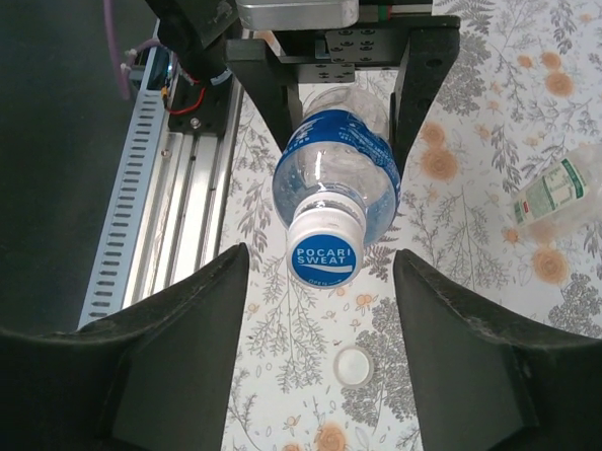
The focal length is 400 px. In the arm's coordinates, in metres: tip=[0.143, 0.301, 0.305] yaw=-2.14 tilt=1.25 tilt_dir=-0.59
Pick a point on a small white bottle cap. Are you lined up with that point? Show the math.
Small white bottle cap: at (354, 362)
Where the gripper would land if it went straight down: (320, 257)
Offset right in the picture ≈ 0.050 m
Offset up in the picture ≈ -0.035 m
Picture right, in the arm's axes = (cos(yaw), sin(yaw)) = (cos(-2.14), sin(-2.14)) = (-0.539, -0.842)
Picture up, in the arm's axes = (-sin(yaw), cos(yaw)) = (0.842, -0.539)
Move = offset right × picture right + offset up × picture up = 0.050 × (-0.539, -0.842) + (-0.035) × (0.842, -0.539) = (-0.056, -0.023) m
Goal = tip + move = (0.143, 0.301) + (-0.056, -0.023) = (0.087, 0.278) m
Length of the move = √((-0.056)² + (-0.023)²) = 0.061 m
Lined up (within 0.02 m)? 0.061 ≥ 0.02, so no
